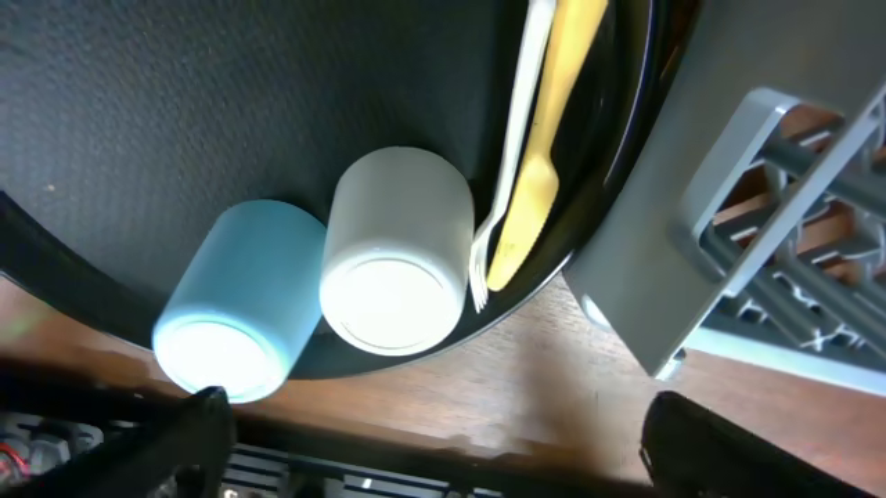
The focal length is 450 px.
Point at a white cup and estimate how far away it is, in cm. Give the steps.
Pixel: (402, 219)
Edge pixels: (328, 243), (466, 259)
Size in the image = √((466 − 328)² + (259 − 243)²) = 139 px
True size ≈ 5.7 cm
Distance from the camera = focal length × true size / size in the image = 450 × 5.7 / 139 = 18.5 cm
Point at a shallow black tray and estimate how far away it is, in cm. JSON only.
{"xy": [188, 109], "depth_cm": 22.0}
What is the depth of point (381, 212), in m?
0.18
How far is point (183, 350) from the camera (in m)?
0.19
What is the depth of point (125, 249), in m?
0.26
